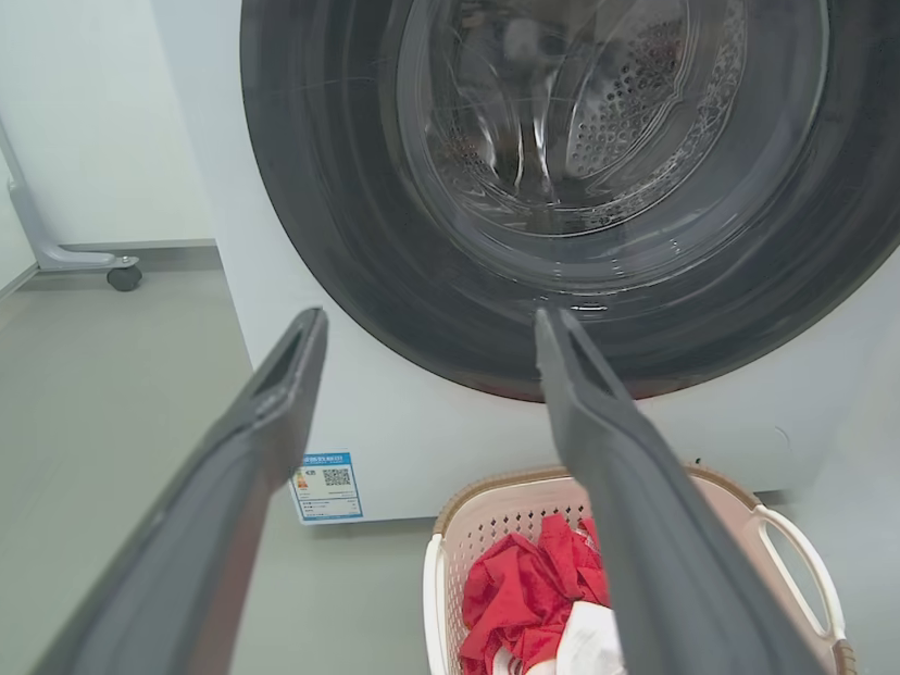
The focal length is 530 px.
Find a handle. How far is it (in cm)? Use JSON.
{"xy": [767, 515], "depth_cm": 44.6}
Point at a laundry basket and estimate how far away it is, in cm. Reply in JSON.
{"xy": [507, 502], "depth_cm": 50.5}
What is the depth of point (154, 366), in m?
0.908
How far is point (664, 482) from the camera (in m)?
0.069
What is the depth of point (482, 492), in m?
0.495
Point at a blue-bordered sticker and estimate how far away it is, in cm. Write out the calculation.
Location: (323, 480)
Edge pixels: (293, 492), (355, 483)
Span in pixels = √((355 − 293)² + (492 − 483)²) = 63 px
Real span ≈ 6.8 cm
Depth = focal length × real span / span in pixels = 530 × 6.8 / 63 = 57.2 cm
